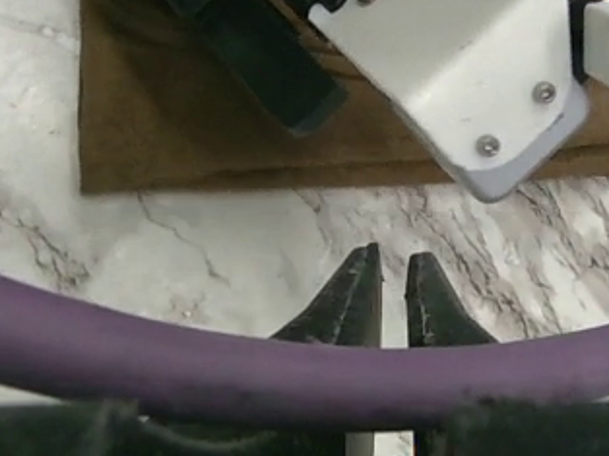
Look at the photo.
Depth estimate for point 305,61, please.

approx. 23.5 centimetres

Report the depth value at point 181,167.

approx. 30.0 centimetres

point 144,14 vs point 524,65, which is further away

point 144,14

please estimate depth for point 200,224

approx. 30.5 centimetres

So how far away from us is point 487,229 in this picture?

approx. 33.3 centimetres

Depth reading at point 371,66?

approx. 18.9 centimetres

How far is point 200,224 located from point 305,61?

approx. 9.5 centimetres

